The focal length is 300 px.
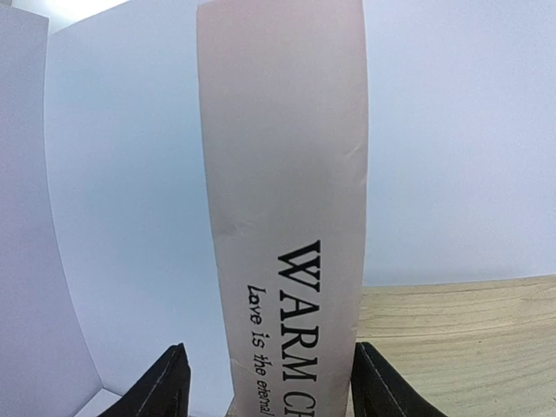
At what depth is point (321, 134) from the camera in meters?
0.062

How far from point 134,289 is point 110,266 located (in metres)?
0.070

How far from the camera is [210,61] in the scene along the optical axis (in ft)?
0.215

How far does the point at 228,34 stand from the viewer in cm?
6.2

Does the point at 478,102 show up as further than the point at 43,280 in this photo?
No

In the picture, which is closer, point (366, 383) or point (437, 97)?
point (366, 383)

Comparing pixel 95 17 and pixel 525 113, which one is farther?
pixel 95 17

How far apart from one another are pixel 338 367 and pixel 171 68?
49.4 cm

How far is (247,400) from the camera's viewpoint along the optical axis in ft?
0.286

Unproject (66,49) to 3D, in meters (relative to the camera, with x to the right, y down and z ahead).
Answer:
(-0.441, -0.344, 0.472)

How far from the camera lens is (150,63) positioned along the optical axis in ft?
1.459

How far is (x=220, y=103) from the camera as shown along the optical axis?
0.067m

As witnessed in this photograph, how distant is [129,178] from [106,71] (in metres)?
0.214

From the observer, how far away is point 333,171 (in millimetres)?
64

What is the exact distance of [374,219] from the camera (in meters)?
0.423

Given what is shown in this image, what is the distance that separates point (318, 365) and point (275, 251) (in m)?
0.037

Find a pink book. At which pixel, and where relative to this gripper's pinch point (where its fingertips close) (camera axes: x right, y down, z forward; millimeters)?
(287, 218), offset (4, -50, -25)

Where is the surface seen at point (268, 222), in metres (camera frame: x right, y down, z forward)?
(-0.001, 0.003, 0.069)
